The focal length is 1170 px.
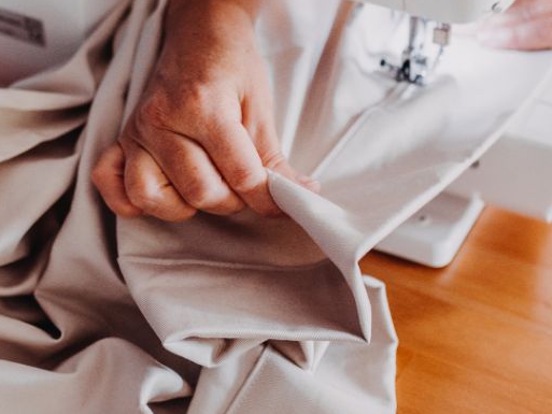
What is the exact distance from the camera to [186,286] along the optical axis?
79cm

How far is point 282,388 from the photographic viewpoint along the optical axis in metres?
0.77

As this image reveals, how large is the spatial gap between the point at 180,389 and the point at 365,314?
0.43ft

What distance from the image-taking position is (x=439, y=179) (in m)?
0.83

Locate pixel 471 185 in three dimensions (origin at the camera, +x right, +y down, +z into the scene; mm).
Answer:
(152, -17, 916)

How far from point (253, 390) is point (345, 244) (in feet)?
0.38

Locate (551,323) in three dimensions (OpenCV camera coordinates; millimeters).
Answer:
(206, 86, 892)

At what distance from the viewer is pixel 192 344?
753 millimetres

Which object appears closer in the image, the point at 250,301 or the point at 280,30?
the point at 250,301

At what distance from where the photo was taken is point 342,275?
2.59ft

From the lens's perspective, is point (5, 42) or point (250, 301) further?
point (5, 42)

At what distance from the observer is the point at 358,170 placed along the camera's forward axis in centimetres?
88

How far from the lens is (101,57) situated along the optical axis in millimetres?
969

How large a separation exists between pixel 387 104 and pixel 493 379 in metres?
0.22

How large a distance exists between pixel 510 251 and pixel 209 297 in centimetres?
29

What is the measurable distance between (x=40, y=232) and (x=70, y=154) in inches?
2.9

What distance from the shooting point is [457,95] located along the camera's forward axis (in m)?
0.92

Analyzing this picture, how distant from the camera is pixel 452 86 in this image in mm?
921

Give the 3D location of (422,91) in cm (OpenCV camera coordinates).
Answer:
(11, -9, 92)

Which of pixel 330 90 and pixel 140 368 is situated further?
pixel 330 90

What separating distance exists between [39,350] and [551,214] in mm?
399
